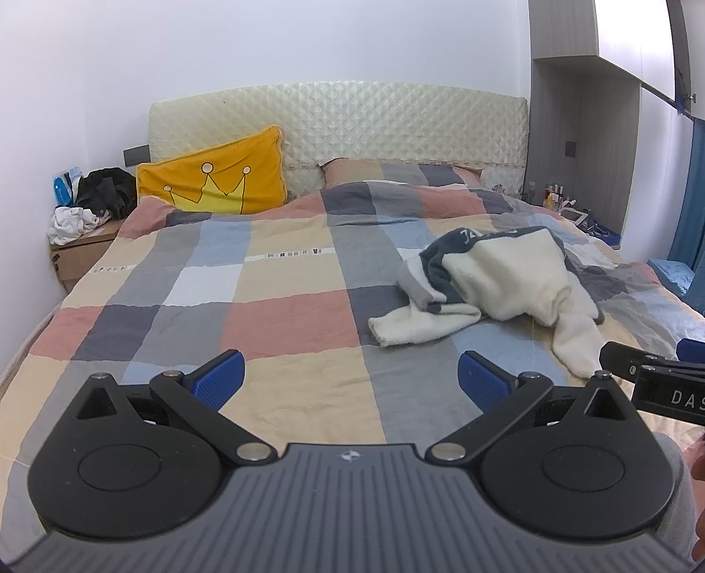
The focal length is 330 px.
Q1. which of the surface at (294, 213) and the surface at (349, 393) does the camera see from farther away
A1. The surface at (294, 213)

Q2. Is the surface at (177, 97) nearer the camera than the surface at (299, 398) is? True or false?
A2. False

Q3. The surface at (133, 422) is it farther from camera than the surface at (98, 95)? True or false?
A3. False

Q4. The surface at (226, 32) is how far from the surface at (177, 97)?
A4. 374 millimetres

